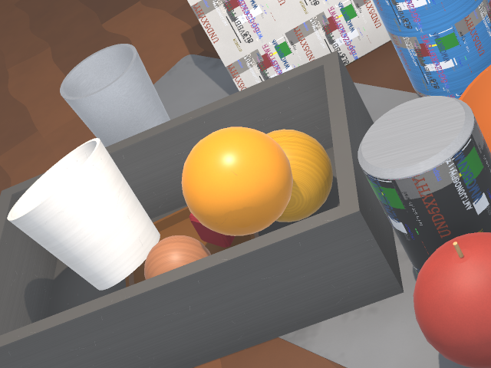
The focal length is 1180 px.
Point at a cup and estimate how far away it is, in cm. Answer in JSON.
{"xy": [116, 100], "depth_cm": 94.1}
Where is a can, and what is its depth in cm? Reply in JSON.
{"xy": [429, 172], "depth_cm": 67.8}
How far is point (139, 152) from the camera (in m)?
0.931
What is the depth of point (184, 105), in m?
1.097
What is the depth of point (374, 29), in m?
1.007
